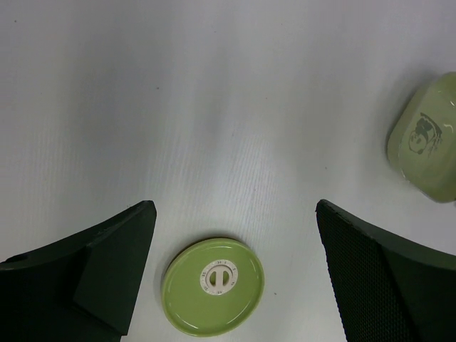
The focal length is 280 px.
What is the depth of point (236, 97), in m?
0.283
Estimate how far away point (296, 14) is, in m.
0.286
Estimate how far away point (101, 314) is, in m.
0.092
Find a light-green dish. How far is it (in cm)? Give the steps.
Pixel: (203, 304)
Edge pixels: (174, 325), (249, 250)
Apparent span = sqrt((249 - 174)^2 + (325 - 250)^2) = 106 px
True span ≈ 11.4 cm
Distance from the camera = focal length * true span / apparent span = 280 * 11.4 / 106 = 30.1 cm
